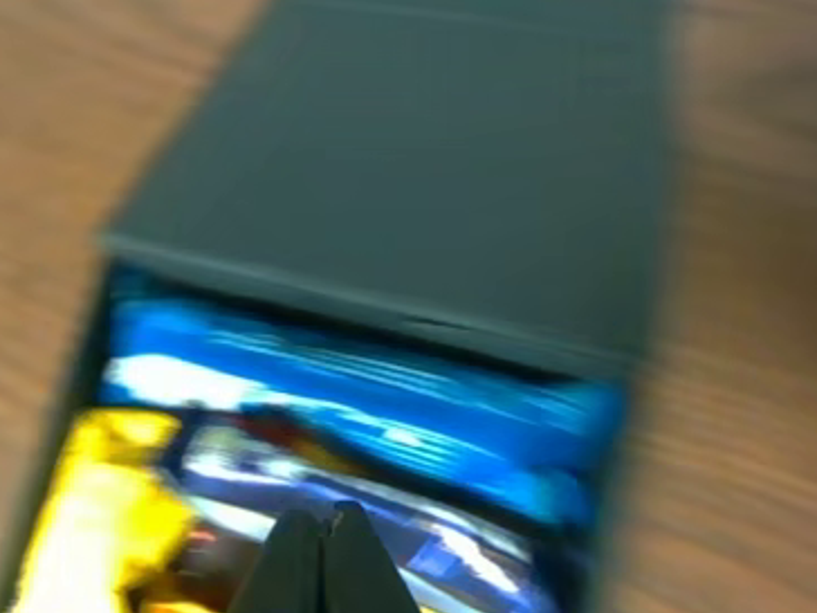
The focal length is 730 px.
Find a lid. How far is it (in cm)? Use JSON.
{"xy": [407, 180], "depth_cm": 28.1}
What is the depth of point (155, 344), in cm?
26.1
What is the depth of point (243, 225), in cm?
27.0
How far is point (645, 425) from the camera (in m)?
0.29
